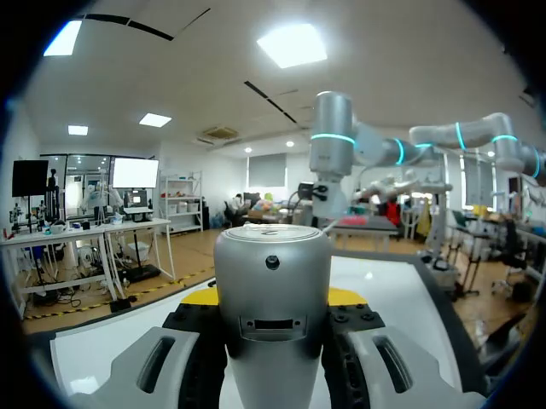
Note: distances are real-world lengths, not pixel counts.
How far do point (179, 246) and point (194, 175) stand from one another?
8.259 feet

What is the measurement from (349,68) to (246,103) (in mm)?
1816

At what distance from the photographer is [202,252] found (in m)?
3.022

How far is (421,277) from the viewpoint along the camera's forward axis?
41.5 centimetres

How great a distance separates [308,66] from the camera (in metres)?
1.707

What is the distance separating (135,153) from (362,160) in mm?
6134

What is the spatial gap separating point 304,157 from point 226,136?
2.356m

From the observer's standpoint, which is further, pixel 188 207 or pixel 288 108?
pixel 188 207

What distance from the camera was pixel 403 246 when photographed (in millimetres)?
3154

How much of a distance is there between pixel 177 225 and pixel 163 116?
114.59 inches

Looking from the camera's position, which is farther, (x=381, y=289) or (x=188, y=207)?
(x=188, y=207)

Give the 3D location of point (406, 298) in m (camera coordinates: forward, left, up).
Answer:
(0.326, -0.322, -0.220)

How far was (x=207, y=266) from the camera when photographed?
244.9 cm

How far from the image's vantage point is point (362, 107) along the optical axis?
8.507ft

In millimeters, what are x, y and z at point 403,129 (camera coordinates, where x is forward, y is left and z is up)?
(3037, -2827, 1822)

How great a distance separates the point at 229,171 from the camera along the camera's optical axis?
5.902 meters

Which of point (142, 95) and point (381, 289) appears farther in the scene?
point (142, 95)

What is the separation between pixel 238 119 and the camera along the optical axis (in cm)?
339.2

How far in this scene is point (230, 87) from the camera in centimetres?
216.7

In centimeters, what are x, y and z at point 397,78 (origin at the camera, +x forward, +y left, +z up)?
(151.5, -162.1, 177.7)

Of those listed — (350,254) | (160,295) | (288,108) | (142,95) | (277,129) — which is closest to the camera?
(350,254)

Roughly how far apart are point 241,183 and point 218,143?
180.4 cm

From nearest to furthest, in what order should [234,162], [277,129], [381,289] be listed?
[381,289] → [277,129] → [234,162]
